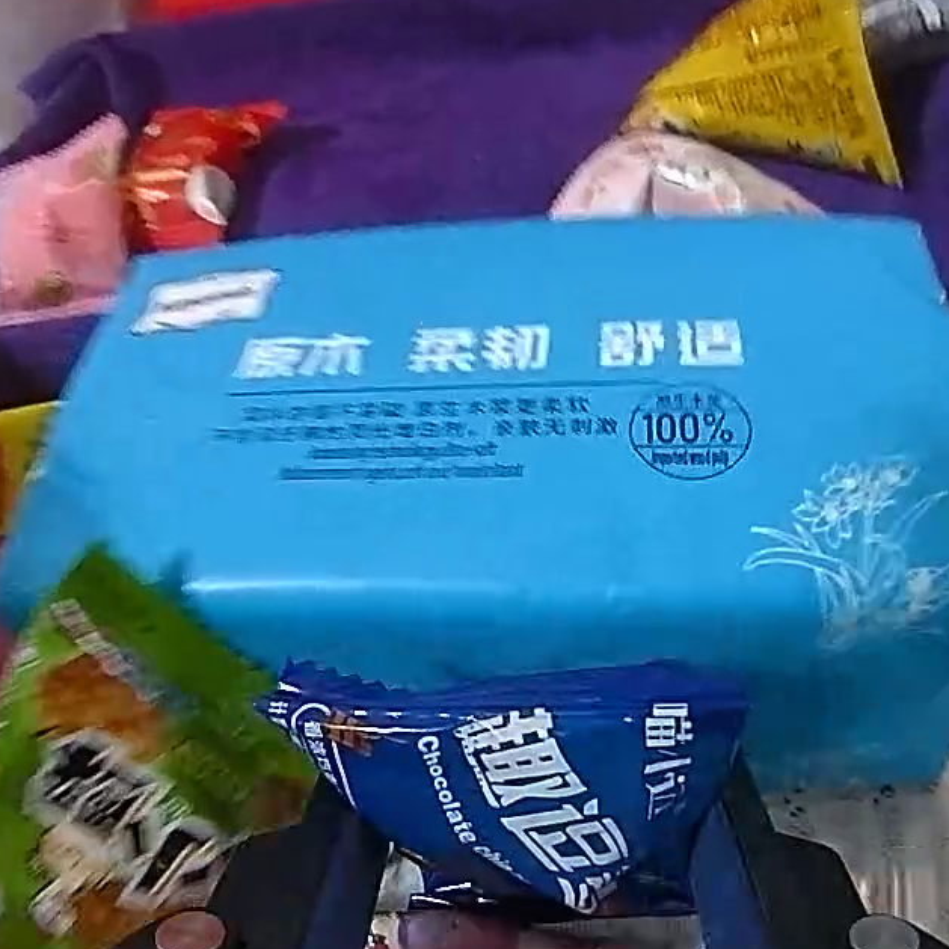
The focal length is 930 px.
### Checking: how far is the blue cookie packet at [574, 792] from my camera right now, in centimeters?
roughly 9.0 centimeters

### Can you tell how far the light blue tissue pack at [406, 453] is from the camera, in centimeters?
roughly 12.7 centimeters

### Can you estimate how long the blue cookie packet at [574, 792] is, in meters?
roughly 0.041 meters

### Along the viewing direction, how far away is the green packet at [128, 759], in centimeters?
roughly 11.6 centimeters

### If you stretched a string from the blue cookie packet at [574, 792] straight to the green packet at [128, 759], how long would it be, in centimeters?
roughly 6.6 centimeters

